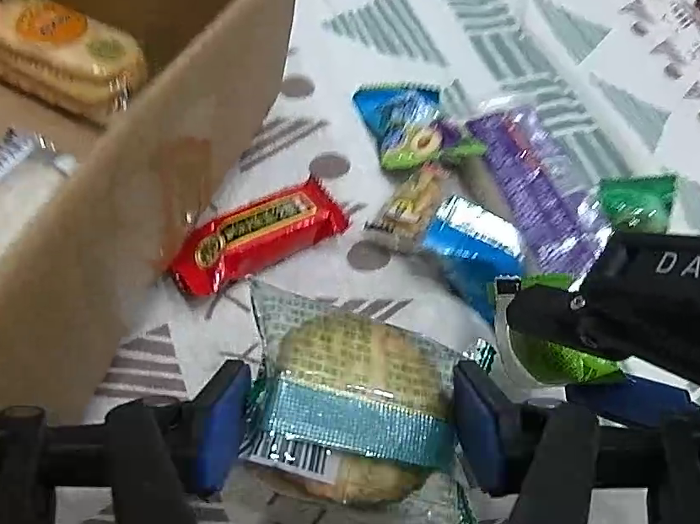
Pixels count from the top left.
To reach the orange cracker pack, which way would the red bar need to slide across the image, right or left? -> left
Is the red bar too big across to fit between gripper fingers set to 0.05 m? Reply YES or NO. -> NO
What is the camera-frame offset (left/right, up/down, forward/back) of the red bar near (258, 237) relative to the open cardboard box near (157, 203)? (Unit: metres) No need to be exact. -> 0.02 m to the right, 0.01 m down, 0.06 m forward
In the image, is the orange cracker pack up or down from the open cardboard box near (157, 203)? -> up
